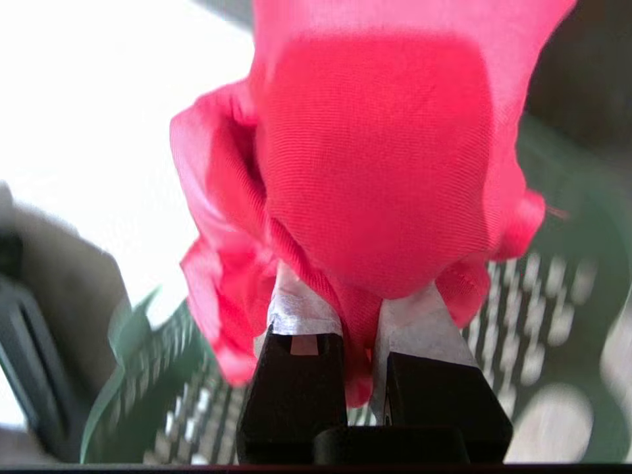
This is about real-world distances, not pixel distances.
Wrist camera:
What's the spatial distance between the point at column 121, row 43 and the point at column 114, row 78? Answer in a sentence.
The direct distance between the point at column 121, row 43 and the point at column 114, row 78 works out to 46 mm.

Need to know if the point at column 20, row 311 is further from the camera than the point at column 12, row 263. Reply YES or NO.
NO

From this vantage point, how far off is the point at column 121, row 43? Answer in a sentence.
As far as I can tell, the point at column 121, row 43 is 538 mm from the camera.

